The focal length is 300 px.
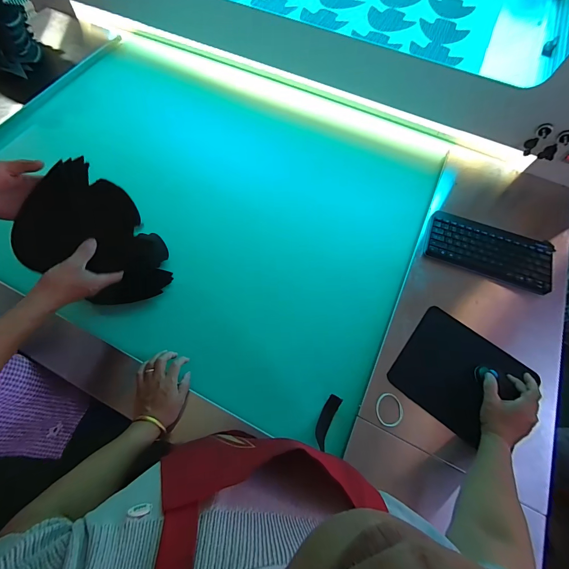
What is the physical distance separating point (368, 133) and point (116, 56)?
95.0 centimetres

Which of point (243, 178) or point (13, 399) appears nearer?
point (13, 399)

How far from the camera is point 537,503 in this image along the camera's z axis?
577 millimetres

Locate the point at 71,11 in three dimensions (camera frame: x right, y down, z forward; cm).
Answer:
(-80.8, -103.8, 105.7)

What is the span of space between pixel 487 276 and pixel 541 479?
0.406 metres

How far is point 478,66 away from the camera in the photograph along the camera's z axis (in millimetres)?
1119

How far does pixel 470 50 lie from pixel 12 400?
70.20 inches

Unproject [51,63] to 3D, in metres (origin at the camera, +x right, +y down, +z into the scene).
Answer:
(-0.811, -0.771, 0.972)

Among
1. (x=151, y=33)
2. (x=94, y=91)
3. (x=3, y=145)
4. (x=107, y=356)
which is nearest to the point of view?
(x=107, y=356)

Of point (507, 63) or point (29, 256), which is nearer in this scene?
point (29, 256)

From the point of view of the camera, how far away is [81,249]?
1.670 ft

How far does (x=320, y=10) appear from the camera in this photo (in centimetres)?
123.4

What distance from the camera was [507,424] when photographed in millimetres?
572

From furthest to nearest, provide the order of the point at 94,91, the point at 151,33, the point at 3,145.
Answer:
the point at 151,33 > the point at 94,91 > the point at 3,145

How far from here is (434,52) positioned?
1.169 metres

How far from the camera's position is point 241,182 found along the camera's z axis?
45.52 inches

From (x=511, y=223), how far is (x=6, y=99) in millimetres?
1669

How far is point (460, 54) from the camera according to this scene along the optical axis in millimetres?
1151

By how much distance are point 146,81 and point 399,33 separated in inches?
40.20

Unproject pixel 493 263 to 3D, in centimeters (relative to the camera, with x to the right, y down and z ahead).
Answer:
(49.5, -5.3, 73.5)

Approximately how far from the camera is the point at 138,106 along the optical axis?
104.0 centimetres

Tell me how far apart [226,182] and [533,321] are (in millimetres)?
1037

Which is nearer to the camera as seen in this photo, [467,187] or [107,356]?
[107,356]
